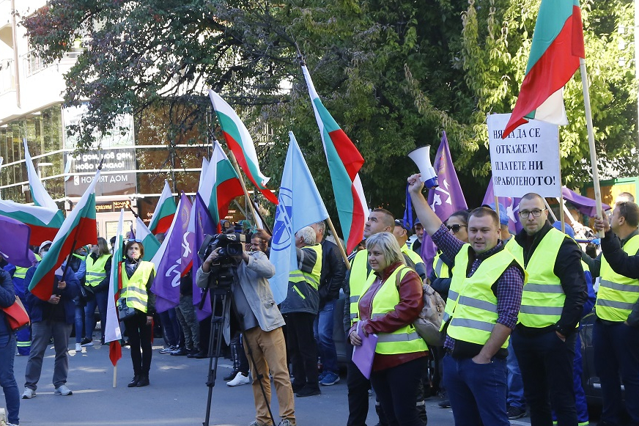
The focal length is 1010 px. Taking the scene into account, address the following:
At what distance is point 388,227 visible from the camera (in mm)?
8418

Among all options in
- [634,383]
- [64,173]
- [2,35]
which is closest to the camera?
[634,383]

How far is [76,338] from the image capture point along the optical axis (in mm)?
19647

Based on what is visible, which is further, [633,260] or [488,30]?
[488,30]

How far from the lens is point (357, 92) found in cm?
1627

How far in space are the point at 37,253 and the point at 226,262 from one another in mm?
9354

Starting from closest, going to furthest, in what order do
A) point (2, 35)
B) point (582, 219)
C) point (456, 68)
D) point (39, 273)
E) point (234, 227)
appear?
point (234, 227)
point (39, 273)
point (582, 219)
point (456, 68)
point (2, 35)

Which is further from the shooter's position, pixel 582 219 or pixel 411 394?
pixel 582 219

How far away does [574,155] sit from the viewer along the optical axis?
53.7 ft

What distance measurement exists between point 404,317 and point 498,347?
94cm

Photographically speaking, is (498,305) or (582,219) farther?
(582,219)

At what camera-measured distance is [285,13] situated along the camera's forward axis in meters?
19.1

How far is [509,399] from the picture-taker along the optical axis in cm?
963

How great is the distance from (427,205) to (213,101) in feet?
12.8

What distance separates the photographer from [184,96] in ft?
74.4

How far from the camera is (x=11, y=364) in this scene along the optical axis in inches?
399

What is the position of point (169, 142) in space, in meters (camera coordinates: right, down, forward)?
(-3.69, -1.73, 25.30)

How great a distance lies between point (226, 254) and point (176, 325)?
875 centimetres

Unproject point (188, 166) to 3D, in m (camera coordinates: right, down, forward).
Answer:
(-3.99, -1.43, 31.32)

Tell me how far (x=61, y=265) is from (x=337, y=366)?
12.1ft

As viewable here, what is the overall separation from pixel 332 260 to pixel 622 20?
317 inches

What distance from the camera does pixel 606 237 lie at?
6.76m

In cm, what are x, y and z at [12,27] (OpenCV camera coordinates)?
(-1136, -686, 3843)
